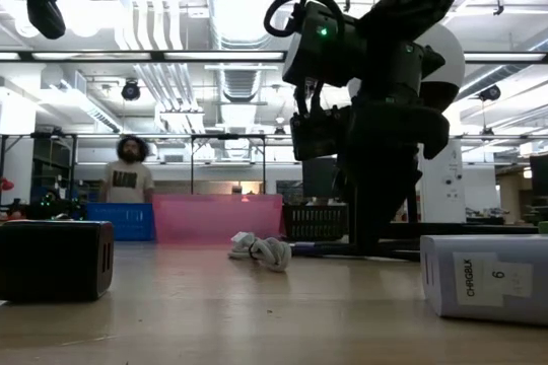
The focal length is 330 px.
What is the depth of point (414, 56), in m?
0.304
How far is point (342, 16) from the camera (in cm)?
32.1
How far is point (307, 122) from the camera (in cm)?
28.7
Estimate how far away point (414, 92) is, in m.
0.299
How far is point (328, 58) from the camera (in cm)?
30.0
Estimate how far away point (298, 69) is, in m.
0.315
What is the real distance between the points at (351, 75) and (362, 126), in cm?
12.0
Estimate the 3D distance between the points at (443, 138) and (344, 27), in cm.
14.7
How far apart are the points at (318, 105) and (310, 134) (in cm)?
2.7
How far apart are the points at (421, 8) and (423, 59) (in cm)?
4.4
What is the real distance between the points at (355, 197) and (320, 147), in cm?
6.7
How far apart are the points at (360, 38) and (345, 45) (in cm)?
1.7
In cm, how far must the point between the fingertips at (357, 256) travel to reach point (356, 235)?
2.7
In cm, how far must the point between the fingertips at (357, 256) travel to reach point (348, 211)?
4.9
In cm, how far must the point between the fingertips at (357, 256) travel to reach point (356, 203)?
5.0
